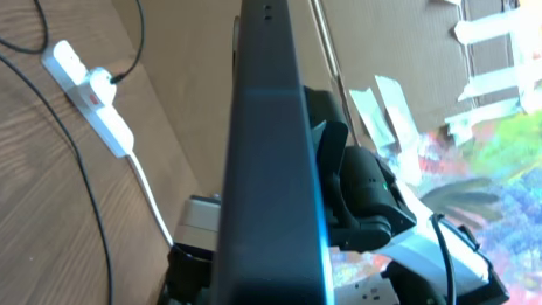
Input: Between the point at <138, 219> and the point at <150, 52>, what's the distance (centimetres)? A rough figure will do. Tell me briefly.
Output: That's roughly 44 cm.
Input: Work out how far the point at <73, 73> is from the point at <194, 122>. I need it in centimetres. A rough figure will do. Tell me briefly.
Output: Best guess: 43 cm.
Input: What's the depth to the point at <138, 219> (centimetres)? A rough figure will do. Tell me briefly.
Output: Somewhere near 64 cm.
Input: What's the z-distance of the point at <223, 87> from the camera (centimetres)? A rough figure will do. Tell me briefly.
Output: That's 94 cm.
